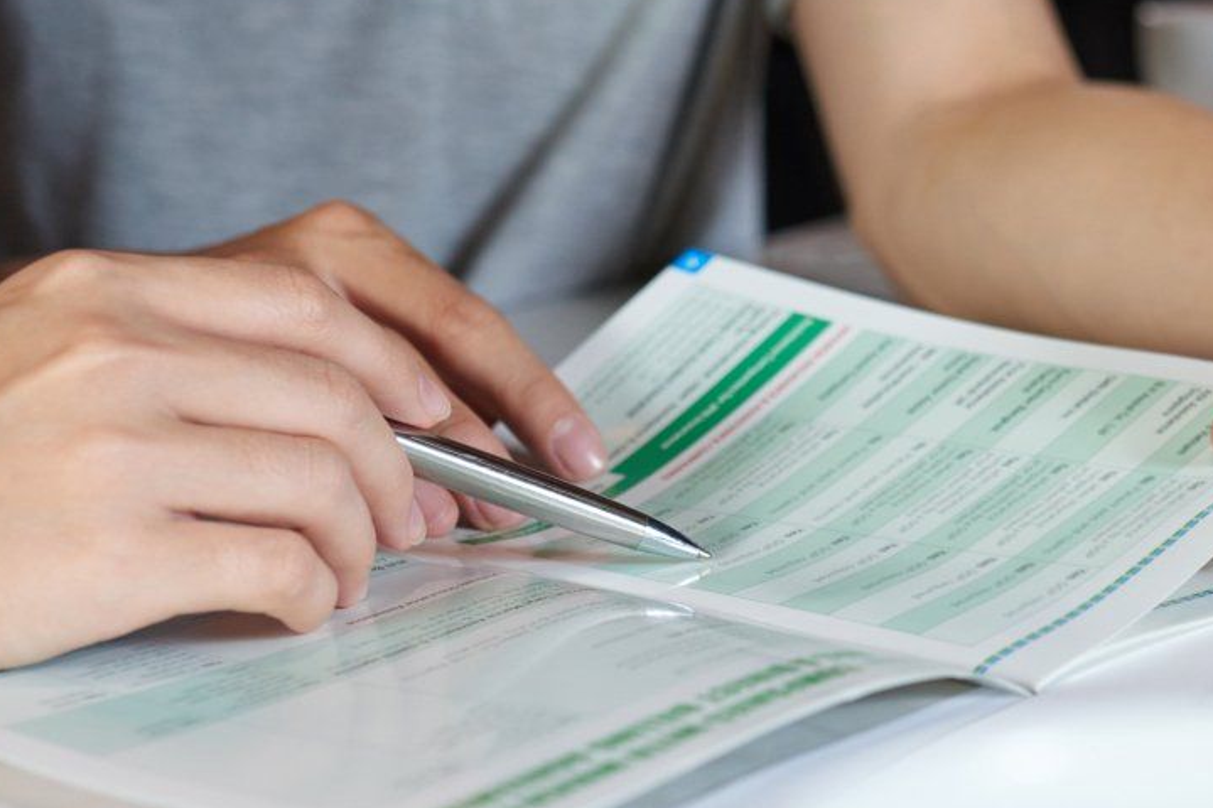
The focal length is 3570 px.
**How wide is the silver pen from the gripper's point of view? In m, please. Just the number.**
0.010

**The silver pen @ column 542, row 496 from the open brochure @ column 719, row 657, distance? In m, please. Just the number.**
0.076

